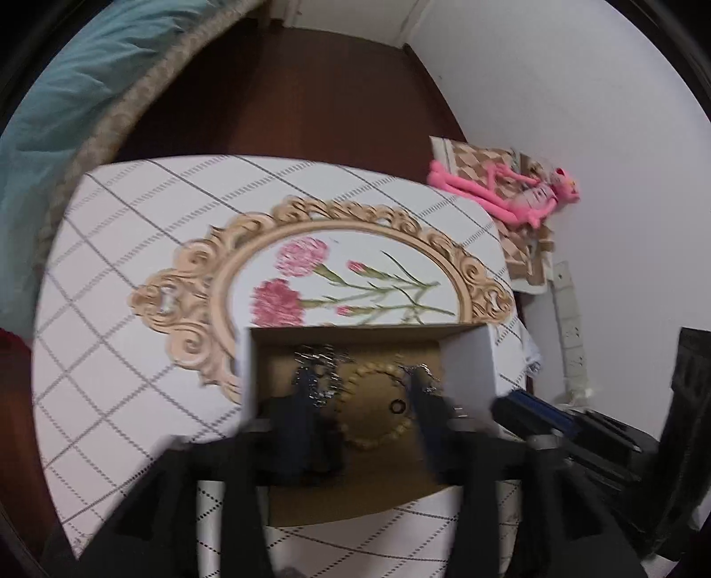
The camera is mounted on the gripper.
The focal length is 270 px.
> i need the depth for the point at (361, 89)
106.6 centimeters.
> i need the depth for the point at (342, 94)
100.9 centimeters.
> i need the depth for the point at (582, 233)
57.6 centimeters.
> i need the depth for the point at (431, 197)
31.3 centimeters.
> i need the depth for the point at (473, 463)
6.3 centimeters.
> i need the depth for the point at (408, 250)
27.8 centimeters.
